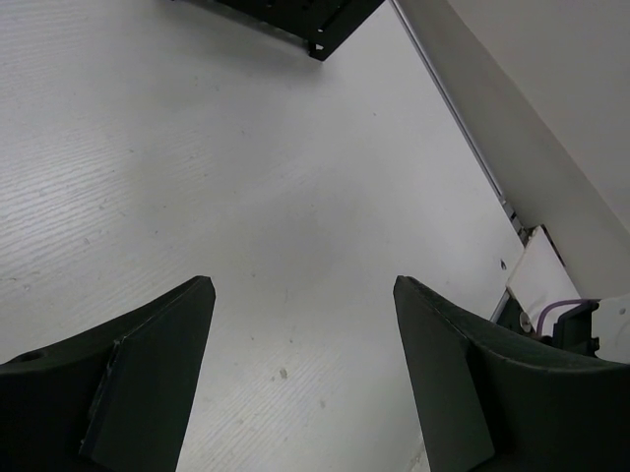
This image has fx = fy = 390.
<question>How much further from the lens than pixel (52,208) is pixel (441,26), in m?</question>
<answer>0.369 meters</answer>
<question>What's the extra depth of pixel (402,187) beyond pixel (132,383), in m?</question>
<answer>0.383 meters</answer>
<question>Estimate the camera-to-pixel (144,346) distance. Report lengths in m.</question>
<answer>0.092 meters</answer>
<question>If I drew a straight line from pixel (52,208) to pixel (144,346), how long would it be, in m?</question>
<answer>0.203 meters</answer>
